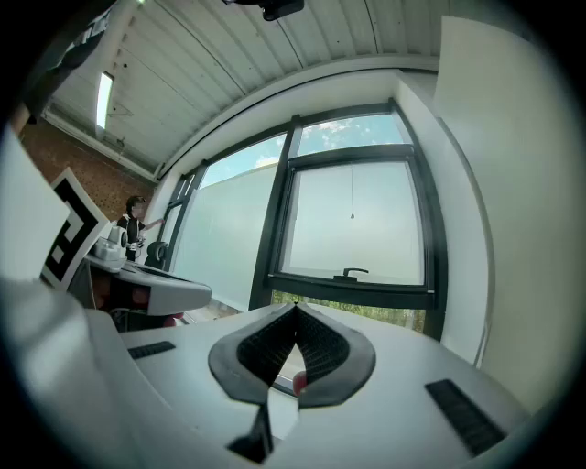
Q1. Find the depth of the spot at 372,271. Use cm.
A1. 63.8cm

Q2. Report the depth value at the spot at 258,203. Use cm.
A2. 108.5cm

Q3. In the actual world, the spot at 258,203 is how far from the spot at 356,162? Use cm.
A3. 78.6cm

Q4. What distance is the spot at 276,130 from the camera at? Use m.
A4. 1.322m

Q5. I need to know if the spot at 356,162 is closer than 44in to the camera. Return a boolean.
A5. True

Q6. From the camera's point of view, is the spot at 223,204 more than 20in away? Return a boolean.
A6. True

